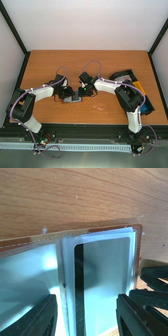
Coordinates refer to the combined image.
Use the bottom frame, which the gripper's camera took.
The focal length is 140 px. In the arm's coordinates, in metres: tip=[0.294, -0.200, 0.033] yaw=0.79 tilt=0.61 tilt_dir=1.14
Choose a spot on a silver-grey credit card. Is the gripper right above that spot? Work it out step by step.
Silver-grey credit card: pixel (105, 280)
Going straight down, the gripper lands at: (80, 297)
Gap right in the image ≈ 0.023 m
Gap up in the image ≈ 0.008 m
Image right, in the arm's axes = (cos(yaw), sin(yaw)) = (cos(0.79), sin(0.79)) = (0.704, 0.710)
Image up, in the arm's axes = (-sin(yaw), cos(yaw)) = (-0.710, 0.704)
Move = gap right × image right + gap up × image up = 0.023 × (0.704, 0.710) + 0.008 × (-0.710, 0.704) = (0.011, 0.022) m
New position = tip + move = (0.294, -0.200) + (0.011, 0.022) = (0.305, -0.178) m
Length of the move = √(0.011² + 0.022²) = 0.025 m
Lined up (within 0.02 m)? 0.025 ≥ 0.02, so no
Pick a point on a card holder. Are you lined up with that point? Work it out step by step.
Card holder: pixel (5, 246)
Going straight down, the gripper lands at: (80, 297)
Gap right in the image ≈ -0.044 m
Gap up in the image ≈ 0.041 m
Image right, in the arm's axes = (cos(yaw), sin(yaw)) = (cos(0.79), sin(0.79)) = (0.704, 0.710)
Image up, in the arm's axes = (-sin(yaw), cos(yaw)) = (-0.710, 0.704)
Move = gap right × image right + gap up × image up = -0.044 × (0.704, 0.710) + 0.041 × (-0.710, 0.704) = (-0.060, -0.002) m
New position = tip + move = (0.294, -0.200) + (-0.060, -0.002) = (0.234, -0.202) m
Length of the move = √((-0.060)² + (-0.002)²) = 0.060 m
Lined up (within 0.02 m)? 0.060 ≥ 0.02, so no
